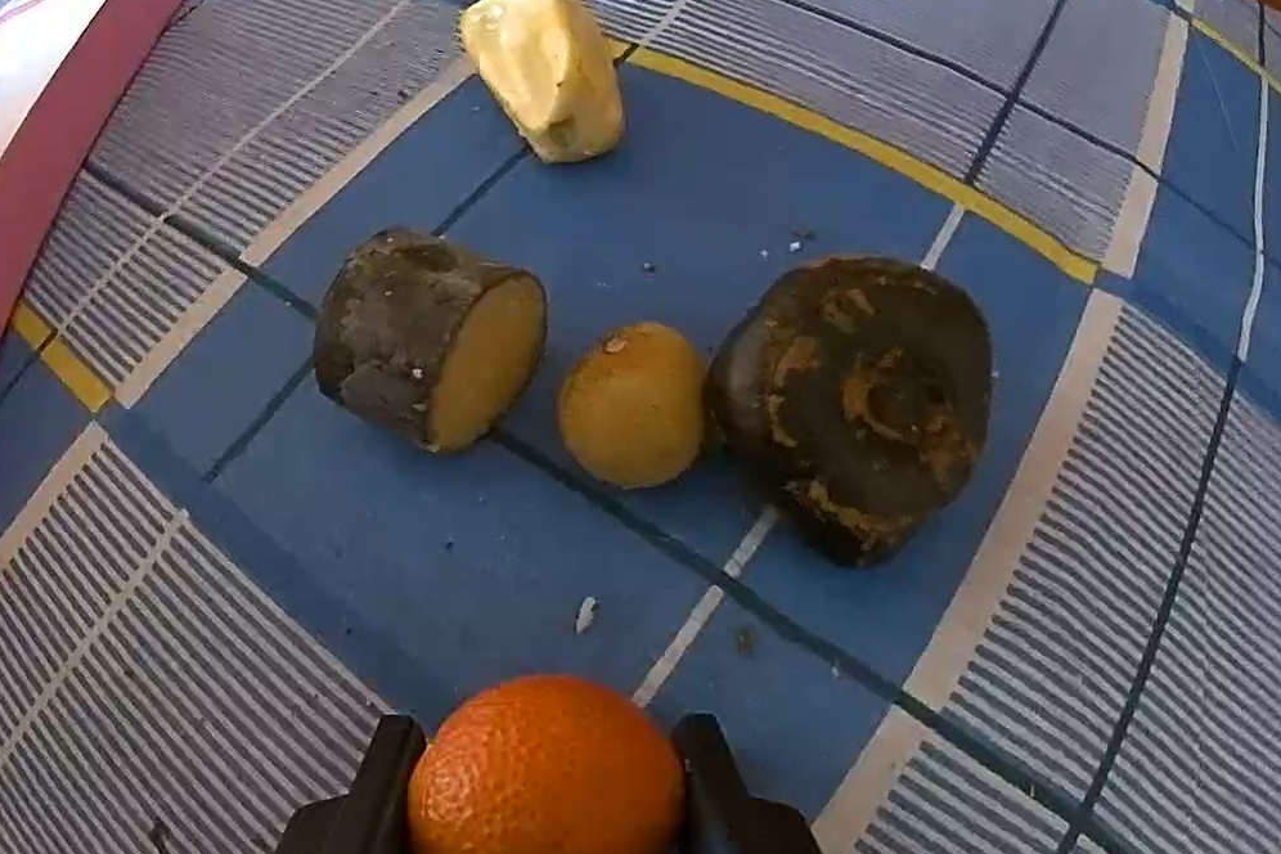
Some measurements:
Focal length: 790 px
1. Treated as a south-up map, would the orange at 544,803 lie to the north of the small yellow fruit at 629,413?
Yes.
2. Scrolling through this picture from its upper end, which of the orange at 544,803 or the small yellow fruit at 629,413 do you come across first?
The small yellow fruit.
